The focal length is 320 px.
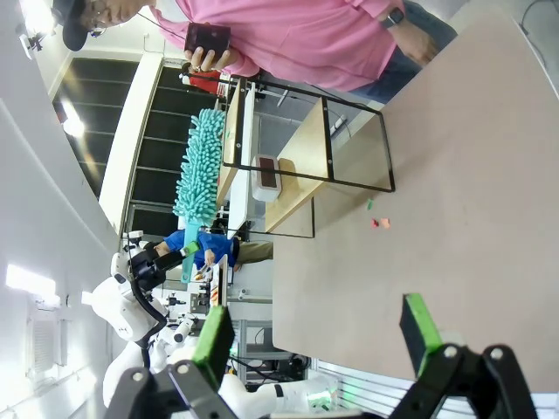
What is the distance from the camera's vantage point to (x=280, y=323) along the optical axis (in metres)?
1.12

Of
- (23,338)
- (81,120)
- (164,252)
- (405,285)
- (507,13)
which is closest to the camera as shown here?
(507,13)

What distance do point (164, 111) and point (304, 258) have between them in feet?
19.01

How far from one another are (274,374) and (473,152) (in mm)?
2286

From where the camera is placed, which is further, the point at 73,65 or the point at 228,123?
the point at 73,65

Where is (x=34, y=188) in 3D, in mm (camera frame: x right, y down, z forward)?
(-1935, -245, 2051)

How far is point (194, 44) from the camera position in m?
0.61

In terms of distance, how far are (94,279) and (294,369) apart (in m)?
3.14

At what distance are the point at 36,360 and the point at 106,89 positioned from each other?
540.2 cm

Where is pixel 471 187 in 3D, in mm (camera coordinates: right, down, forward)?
(311, -51, 437)

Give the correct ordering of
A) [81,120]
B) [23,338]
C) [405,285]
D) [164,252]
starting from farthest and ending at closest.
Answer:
[81,120], [23,338], [164,252], [405,285]

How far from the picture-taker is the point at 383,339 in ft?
1.94

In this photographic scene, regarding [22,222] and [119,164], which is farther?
[119,164]

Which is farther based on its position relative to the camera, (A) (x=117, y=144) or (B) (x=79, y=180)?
(A) (x=117, y=144)

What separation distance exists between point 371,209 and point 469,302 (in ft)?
1.08

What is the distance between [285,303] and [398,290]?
590 millimetres

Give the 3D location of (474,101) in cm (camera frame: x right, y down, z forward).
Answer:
(33.2, -19.5, 43.0)

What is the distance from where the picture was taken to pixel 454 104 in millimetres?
474

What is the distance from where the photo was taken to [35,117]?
5.967 feet

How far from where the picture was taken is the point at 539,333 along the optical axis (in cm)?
28.5

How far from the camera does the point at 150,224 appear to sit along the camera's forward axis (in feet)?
17.81

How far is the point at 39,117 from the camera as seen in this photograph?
6.196ft

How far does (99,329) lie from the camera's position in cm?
407.3
